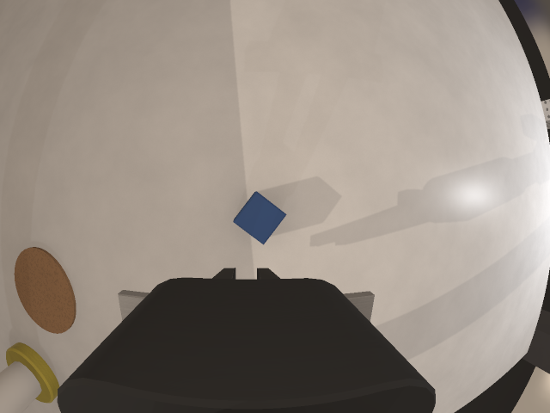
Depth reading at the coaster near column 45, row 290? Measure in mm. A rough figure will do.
159
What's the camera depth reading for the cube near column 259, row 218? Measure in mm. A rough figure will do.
165
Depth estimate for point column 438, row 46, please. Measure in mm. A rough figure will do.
216
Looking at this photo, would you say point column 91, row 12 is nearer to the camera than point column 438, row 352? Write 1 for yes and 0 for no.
1
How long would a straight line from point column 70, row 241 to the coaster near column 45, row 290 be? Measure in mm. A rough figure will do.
69
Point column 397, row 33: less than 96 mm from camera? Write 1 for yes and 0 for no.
0
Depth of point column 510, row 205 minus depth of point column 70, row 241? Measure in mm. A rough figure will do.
73
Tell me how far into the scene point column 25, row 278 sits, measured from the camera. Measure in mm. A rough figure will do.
154
